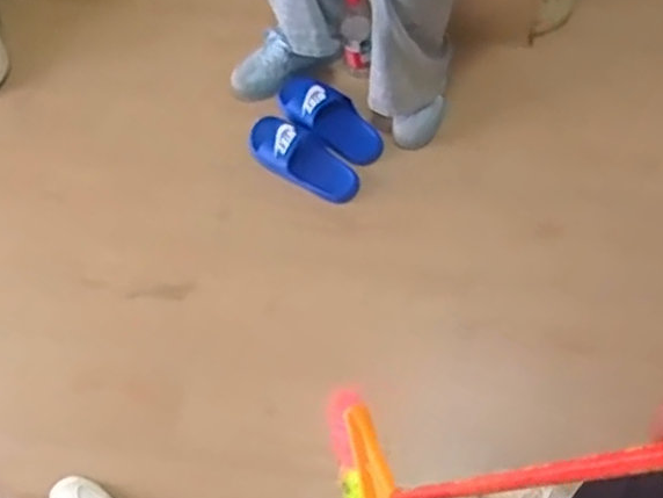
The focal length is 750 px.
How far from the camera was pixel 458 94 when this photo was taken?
5.965 feet

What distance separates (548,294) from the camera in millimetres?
1705

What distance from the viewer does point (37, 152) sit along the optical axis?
206.4 centimetres

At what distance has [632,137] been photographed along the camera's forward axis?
183.9 cm

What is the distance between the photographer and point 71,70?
208.2cm

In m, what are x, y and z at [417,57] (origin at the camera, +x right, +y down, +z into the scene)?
(0.179, -0.393, 1.548)

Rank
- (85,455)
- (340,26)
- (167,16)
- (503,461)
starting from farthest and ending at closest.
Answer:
1. (167,16)
2. (340,26)
3. (85,455)
4. (503,461)

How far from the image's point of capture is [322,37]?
5.563ft

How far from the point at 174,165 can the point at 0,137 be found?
1.914 ft

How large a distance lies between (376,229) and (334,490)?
56.9 centimetres

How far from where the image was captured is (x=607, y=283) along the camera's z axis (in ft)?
5.70

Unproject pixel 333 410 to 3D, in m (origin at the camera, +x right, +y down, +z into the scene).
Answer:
(0.005, 0.296, 1.388)

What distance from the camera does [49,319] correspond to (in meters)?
1.70

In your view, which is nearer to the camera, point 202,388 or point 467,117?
point 202,388

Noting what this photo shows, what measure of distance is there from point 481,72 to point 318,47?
42.3 cm

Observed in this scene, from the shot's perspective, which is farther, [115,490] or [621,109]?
[621,109]

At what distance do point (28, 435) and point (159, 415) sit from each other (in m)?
0.26

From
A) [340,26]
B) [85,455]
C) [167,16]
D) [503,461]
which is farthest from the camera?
[167,16]

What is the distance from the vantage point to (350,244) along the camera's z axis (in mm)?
1671

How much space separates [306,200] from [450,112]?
41.9 cm

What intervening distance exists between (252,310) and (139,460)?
37.2cm

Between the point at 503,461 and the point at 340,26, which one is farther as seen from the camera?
the point at 340,26

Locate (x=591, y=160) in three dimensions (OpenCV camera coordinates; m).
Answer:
(0.655, -0.222, 1.845)
